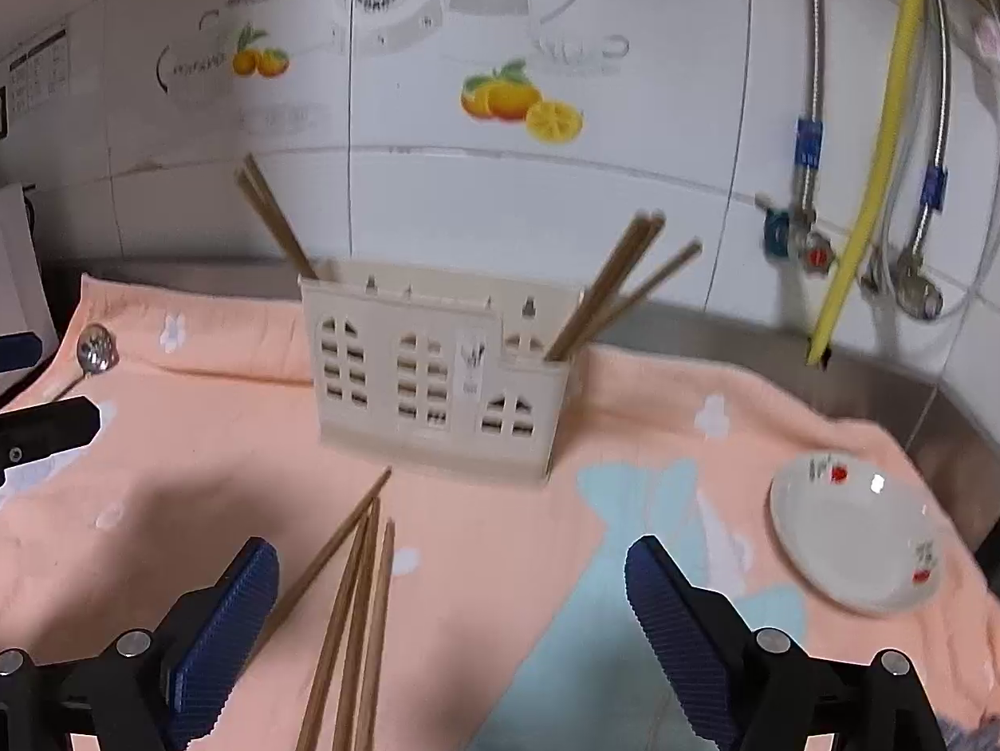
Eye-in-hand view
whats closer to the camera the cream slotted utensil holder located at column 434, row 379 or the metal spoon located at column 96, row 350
the cream slotted utensil holder

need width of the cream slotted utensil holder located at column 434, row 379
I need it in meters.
0.186 meters

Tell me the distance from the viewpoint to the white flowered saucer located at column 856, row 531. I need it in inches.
12.0 inches

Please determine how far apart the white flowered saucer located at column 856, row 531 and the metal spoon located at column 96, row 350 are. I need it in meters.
0.818 meters

